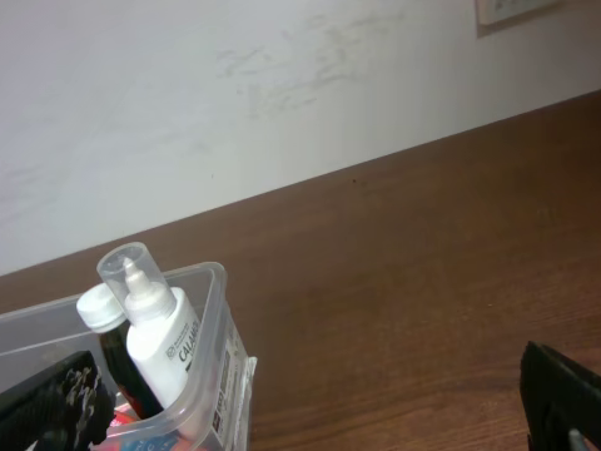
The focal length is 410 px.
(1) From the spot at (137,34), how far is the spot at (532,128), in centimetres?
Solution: 54.8 cm
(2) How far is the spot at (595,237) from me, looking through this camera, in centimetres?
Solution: 34.8 cm
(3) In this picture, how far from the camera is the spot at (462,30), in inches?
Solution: 22.4 in
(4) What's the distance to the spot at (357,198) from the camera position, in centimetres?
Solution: 53.1 cm
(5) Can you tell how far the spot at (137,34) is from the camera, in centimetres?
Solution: 52.2 cm
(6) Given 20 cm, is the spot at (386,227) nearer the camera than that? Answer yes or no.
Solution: no
